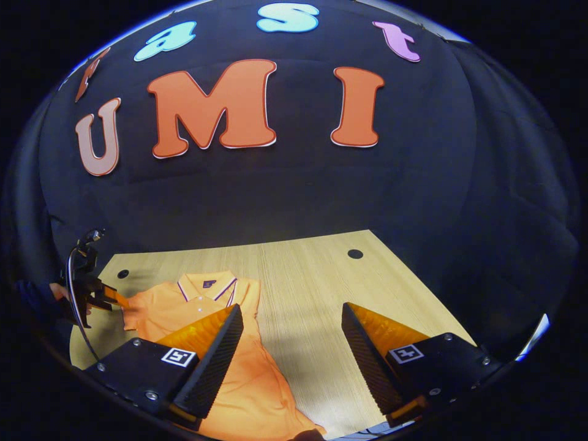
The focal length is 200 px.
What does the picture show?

A fisheye view shows an orange polo shirt on a wooden table, with gripper fingers in front and colorful letters on a dark curtain behind.

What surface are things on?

They are on a light wood-grain tabletop.

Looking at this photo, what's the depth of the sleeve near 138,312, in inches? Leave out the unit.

14

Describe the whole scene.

An orange polo shirt with a striped collar lies on a light wooden table, between and beneath two black and orange gripper fingers. Another gripper device is at the left, near the shirt's sleeve. Behind the table hangs a dark curtain with large colorful letters, including "UMI".

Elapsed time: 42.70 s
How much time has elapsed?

42.70 s

